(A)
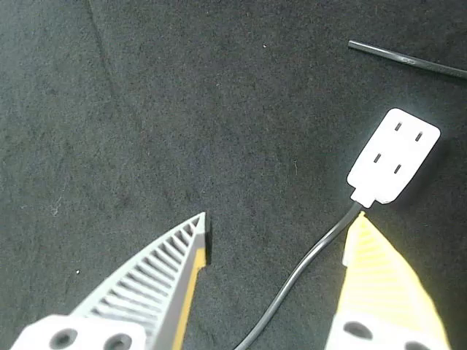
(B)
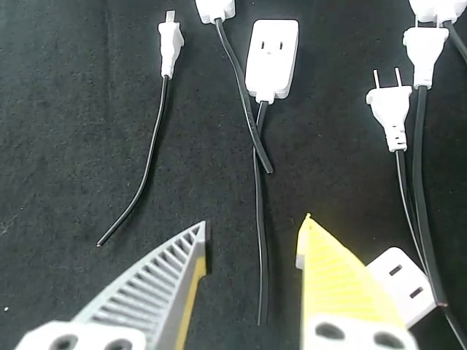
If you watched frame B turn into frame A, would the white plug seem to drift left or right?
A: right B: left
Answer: A
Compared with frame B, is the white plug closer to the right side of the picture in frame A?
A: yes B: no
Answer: A
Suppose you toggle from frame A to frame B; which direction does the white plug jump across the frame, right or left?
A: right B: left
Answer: B
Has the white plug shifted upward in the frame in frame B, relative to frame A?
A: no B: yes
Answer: B
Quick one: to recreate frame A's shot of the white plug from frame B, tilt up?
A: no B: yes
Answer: B
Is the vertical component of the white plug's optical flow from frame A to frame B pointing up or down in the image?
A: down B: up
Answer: B
